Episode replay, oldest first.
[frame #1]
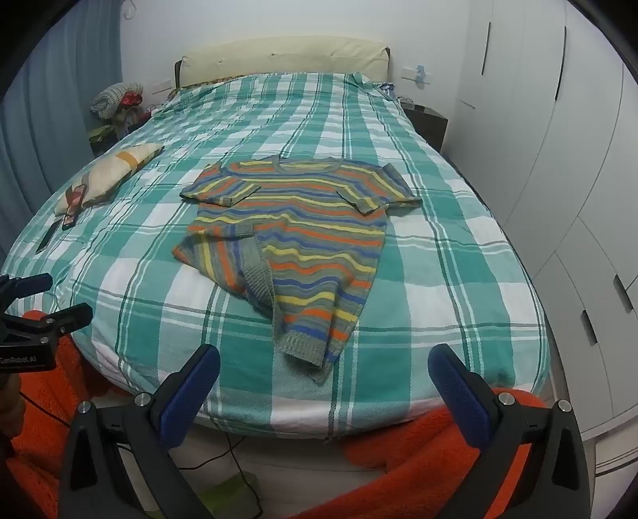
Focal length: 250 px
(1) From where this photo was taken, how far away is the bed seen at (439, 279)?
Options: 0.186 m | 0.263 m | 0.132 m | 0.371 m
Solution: 0.371 m
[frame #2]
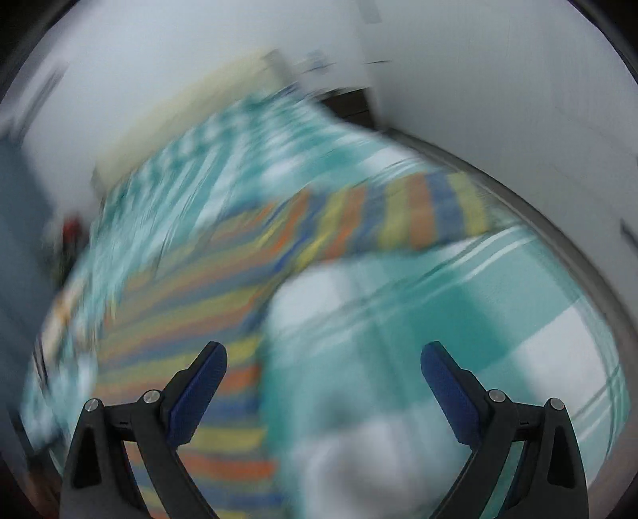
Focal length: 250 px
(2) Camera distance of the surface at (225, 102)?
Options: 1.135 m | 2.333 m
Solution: 1.135 m
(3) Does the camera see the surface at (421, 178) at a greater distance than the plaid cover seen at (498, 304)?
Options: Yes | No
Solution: Yes
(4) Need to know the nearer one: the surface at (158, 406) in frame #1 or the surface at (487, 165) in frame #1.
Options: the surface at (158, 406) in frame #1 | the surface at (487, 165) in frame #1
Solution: the surface at (158, 406) in frame #1
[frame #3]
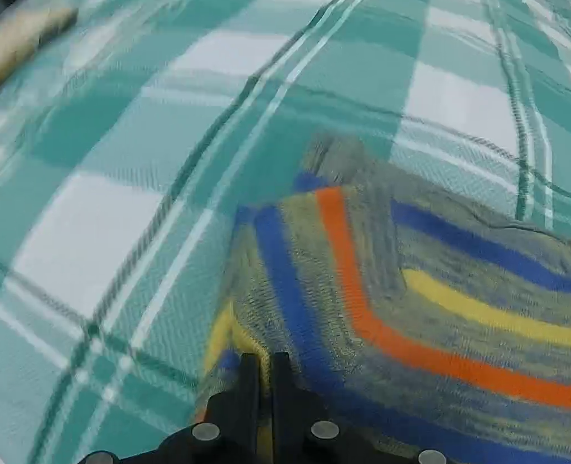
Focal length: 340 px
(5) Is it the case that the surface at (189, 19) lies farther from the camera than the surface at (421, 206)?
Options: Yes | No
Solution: Yes
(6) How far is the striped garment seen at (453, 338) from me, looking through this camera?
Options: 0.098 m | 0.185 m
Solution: 0.098 m
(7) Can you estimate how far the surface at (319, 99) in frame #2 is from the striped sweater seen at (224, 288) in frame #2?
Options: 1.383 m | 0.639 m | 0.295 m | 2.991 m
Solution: 1.383 m
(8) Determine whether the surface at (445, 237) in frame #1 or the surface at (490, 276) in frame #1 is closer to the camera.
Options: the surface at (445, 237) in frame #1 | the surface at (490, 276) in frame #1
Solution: the surface at (490, 276) in frame #1
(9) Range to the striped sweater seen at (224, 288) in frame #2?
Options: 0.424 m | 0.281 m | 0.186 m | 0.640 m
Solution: 0.281 m
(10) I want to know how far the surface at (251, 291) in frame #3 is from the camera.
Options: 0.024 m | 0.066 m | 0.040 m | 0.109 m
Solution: 0.109 m
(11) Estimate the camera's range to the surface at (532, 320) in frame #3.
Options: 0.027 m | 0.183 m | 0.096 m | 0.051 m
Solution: 0.096 m
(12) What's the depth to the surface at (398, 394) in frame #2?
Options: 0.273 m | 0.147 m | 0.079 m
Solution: 0.147 m
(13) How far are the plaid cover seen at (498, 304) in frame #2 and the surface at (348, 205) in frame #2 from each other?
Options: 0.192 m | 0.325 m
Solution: 0.192 m
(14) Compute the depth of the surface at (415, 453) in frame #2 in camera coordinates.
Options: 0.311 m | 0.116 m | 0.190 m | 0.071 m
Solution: 0.116 m
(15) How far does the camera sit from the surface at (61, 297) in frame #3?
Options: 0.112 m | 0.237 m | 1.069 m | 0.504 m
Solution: 0.112 m
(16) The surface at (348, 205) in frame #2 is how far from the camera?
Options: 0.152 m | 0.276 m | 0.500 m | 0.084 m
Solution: 0.276 m
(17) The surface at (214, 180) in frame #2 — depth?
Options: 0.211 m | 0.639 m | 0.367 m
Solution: 0.639 m
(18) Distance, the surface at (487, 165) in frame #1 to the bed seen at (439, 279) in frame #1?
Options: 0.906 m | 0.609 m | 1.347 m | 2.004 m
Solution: 1.347 m
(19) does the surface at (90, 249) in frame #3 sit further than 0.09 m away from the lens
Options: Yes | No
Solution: Yes
